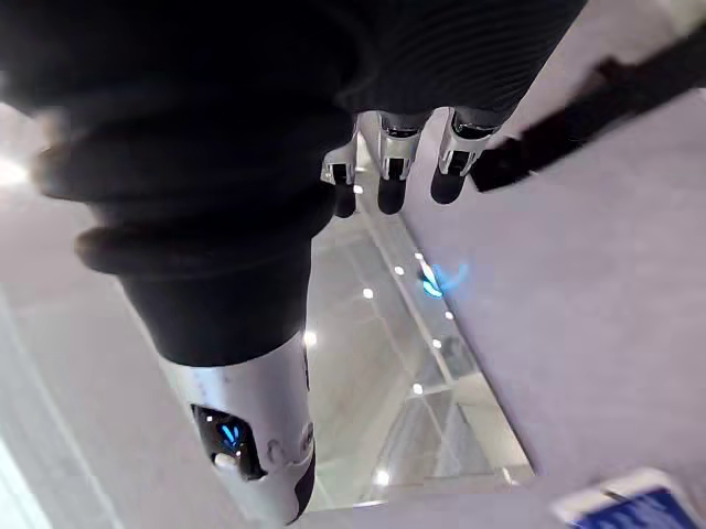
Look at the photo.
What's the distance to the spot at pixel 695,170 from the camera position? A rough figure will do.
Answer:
32 cm.
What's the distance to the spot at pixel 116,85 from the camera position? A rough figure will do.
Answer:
4 cm.
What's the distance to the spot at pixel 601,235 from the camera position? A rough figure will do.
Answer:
37 cm.
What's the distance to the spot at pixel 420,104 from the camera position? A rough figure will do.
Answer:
8 cm.
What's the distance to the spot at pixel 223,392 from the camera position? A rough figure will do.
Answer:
7 cm.
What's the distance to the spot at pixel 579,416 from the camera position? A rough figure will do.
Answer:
41 cm.
